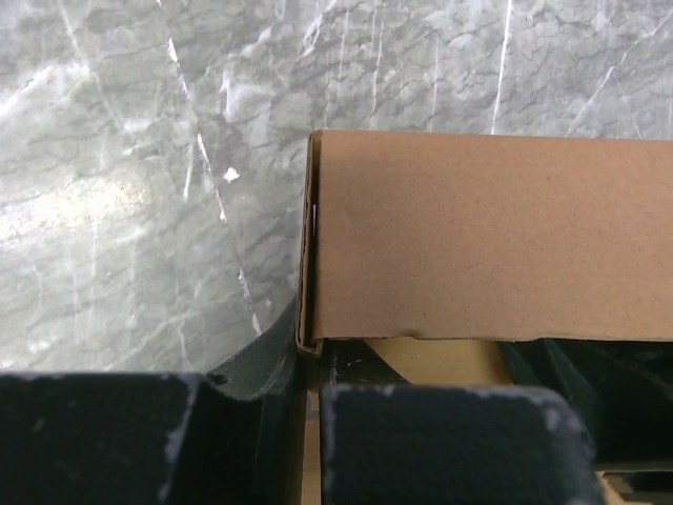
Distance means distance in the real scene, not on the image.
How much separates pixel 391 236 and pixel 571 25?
0.236 meters

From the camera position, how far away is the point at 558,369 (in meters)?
0.140

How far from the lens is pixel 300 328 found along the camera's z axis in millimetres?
96

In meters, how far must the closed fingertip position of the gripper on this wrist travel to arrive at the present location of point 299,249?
0.053

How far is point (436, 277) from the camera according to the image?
0.296 feet

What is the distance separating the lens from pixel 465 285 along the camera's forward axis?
8.9cm

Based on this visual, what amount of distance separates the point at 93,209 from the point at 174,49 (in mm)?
76

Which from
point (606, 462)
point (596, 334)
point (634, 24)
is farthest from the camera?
point (634, 24)

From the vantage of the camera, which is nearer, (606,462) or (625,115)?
(606,462)

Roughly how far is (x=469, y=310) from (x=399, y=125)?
0.481 ft

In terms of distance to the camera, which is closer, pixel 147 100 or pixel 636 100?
pixel 147 100

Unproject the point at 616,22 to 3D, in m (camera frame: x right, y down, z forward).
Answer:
(0.176, -0.145, 0.255)

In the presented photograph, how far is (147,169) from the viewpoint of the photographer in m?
0.173

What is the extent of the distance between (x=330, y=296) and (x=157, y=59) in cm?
14.3

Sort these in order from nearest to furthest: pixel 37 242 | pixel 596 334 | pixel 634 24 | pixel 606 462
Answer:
pixel 596 334 → pixel 606 462 → pixel 37 242 → pixel 634 24

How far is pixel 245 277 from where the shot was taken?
0.190m

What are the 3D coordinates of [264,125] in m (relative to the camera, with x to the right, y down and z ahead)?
(-0.032, -0.059, 0.188)

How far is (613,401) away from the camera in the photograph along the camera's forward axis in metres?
0.131

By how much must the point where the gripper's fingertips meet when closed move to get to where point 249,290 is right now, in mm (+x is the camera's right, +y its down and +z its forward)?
(-34, -1, 42)

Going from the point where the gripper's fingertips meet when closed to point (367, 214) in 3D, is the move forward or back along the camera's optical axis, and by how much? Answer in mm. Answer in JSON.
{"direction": "back", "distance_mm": 50}

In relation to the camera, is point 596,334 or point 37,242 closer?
point 596,334

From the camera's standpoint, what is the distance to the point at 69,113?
0.534 feet

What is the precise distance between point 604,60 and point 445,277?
25.1 centimetres

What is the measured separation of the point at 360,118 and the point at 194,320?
0.124 metres

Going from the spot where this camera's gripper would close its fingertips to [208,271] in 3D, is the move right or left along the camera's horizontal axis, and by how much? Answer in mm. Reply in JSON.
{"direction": "left", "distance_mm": 51}

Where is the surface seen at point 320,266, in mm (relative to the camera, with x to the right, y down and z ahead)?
(-3, 3, 93)

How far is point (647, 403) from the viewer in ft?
0.396
